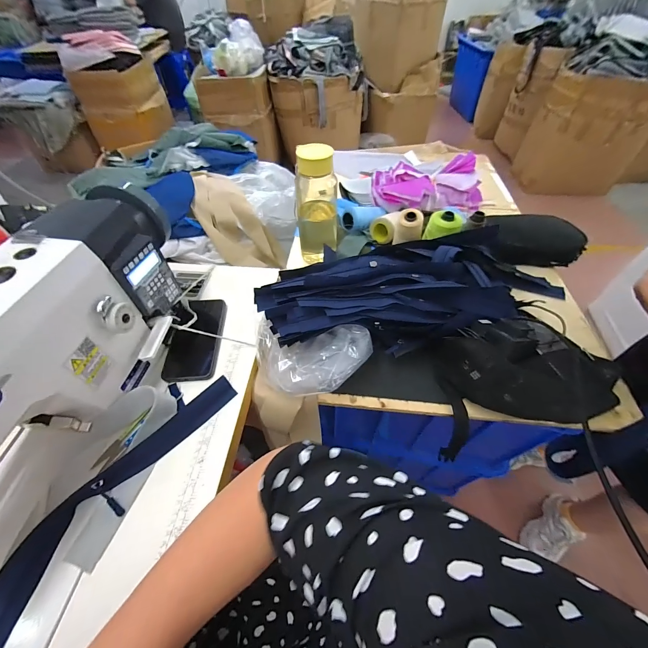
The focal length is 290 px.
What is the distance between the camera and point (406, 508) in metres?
0.189

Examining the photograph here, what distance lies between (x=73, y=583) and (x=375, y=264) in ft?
1.808

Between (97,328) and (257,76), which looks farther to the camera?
(257,76)

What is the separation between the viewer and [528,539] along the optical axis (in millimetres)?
895

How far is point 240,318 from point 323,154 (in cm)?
33.2

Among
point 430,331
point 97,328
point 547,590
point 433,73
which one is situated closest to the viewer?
point 547,590

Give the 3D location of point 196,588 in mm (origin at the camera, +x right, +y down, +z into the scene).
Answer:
(-108, 223, 245)

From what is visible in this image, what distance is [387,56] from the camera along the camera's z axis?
212.9 cm

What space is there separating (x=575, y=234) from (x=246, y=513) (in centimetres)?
81.1

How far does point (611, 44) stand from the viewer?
167.2 cm

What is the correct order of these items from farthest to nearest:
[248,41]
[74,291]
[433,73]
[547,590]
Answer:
1. [433,73]
2. [248,41]
3. [74,291]
4. [547,590]

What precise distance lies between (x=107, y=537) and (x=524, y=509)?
1.175 meters

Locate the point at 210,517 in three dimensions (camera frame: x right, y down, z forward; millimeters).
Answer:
(-110, 187, 281)

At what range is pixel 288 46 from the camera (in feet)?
6.029

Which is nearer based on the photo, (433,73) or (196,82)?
(196,82)

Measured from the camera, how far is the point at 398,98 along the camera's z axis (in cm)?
216.7

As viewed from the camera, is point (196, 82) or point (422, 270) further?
point (196, 82)

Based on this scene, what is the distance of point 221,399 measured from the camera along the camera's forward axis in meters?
0.437

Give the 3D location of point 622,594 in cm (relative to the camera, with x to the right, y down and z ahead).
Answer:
(82.0, 74.4, 79.6)

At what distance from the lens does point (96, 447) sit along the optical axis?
1.277 ft

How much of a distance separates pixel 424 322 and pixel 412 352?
0.182 ft

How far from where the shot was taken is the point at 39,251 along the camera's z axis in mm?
318

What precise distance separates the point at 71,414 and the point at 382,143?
8.373ft
